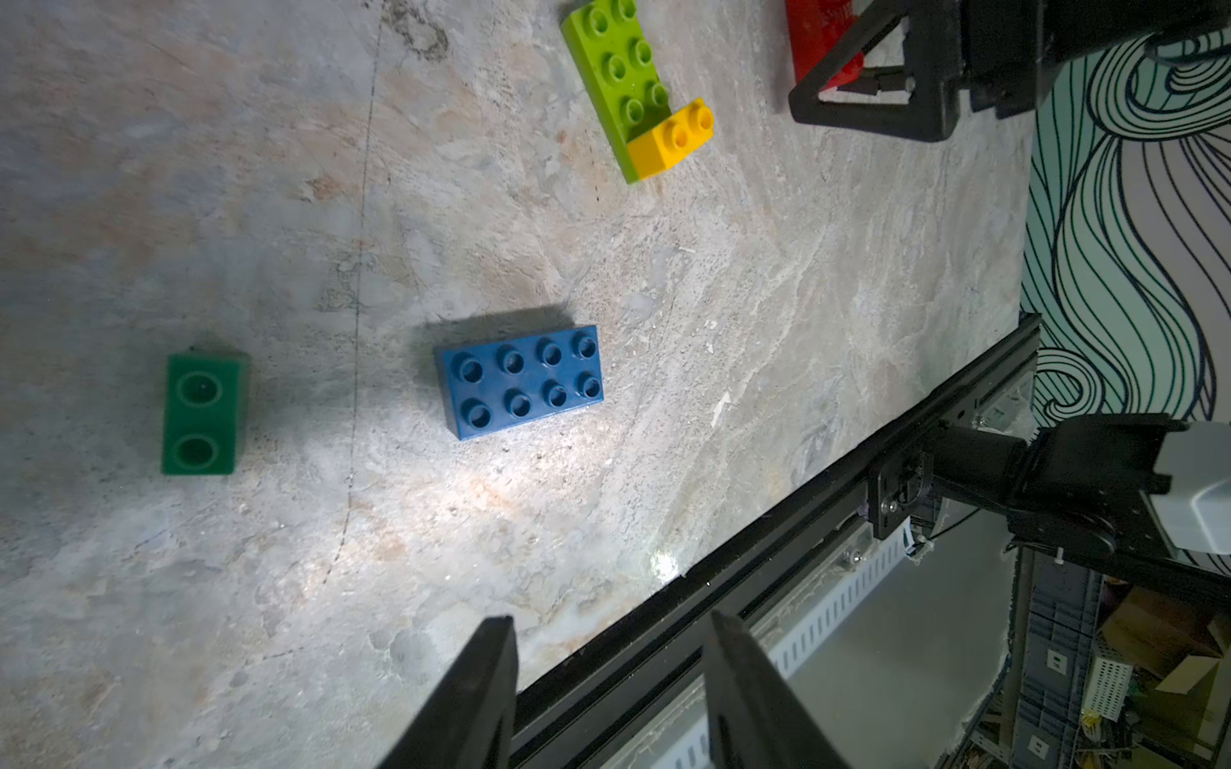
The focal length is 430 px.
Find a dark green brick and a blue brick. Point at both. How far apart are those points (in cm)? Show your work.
Dark green brick: pixel (200, 417), depth ≈ 11.8 cm
Blue brick: pixel (520, 381), depth ≈ 16.6 cm
Offset in the image plane ≈ 7.8 cm
Depth offset = 16.6 − 11.8 = 4.8 cm
Straight-line distance = √(offset in the image plane² + depth offset²) = √(7.8² + 4.8²) = 9.2 cm
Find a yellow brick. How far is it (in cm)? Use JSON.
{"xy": [672, 136], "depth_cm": 17.6}
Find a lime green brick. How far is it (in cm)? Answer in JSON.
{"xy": [617, 72], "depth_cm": 18.0}
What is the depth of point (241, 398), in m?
0.126
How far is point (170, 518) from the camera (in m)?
0.132
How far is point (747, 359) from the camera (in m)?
0.262
